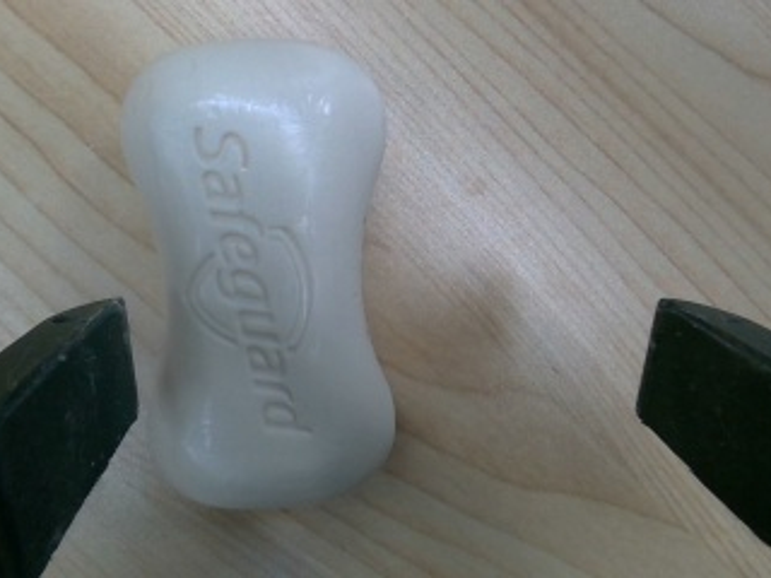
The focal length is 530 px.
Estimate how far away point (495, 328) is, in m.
0.127
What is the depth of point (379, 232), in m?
0.124
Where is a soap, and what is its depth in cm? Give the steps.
Pixel: (259, 263)
Edge pixels: (250, 42), (265, 507)
Apparent size = √((265 - 250)² + (507 - 42)²) = 465 px
Actual size ≈ 8.8 cm
Depth = focal length · actual size / apparent size = 530 · 8.8 / 465 = 10.0 cm
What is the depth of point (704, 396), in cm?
7.6
